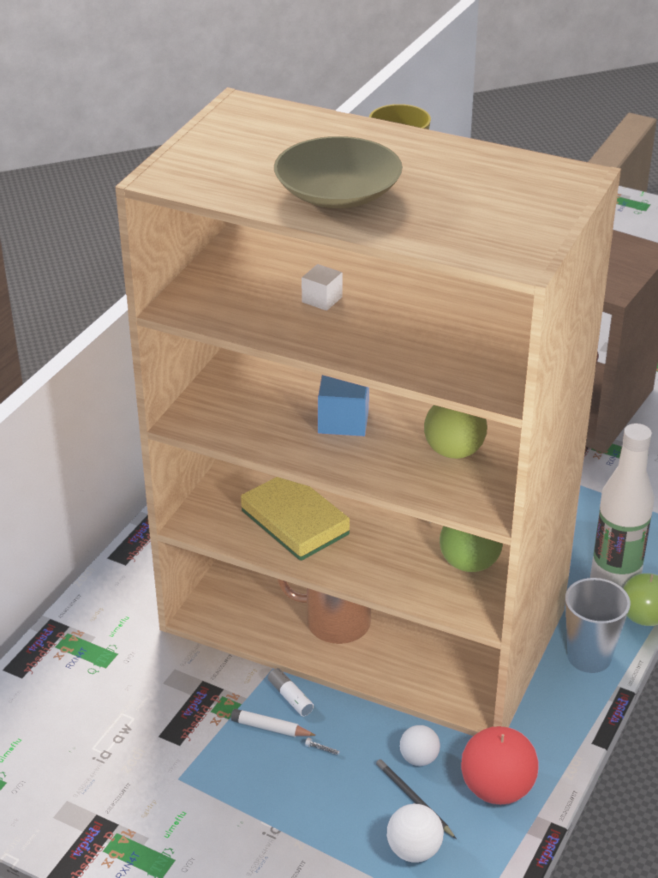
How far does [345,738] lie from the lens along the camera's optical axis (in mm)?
1705

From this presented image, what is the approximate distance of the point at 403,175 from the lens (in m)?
1.48

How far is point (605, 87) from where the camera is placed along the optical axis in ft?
14.04

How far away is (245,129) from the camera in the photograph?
1.56 meters

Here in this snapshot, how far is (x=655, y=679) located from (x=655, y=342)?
70.4cm

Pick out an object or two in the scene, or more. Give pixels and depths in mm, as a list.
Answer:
- block [342, 407]: 1616 mm
- ball [415, 832]: 1545 mm

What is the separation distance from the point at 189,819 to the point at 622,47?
323.7 centimetres

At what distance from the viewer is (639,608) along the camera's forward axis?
180.5 cm

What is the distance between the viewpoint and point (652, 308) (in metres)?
2.05

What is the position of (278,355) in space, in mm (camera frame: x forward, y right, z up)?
(1504, -48, 80)

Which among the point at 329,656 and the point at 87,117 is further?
the point at 87,117

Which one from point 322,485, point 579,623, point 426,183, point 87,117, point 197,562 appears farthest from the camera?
point 87,117

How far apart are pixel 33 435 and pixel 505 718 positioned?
61.0 centimetres

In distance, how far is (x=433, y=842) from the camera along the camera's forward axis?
154.9 centimetres

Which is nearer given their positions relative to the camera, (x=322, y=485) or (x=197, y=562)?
(x=322, y=485)

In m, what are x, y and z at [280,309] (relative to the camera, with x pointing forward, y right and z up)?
(1.565, -0.048, 0.129)

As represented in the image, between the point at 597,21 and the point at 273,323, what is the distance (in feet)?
9.85

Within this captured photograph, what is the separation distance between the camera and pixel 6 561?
5.873 feet
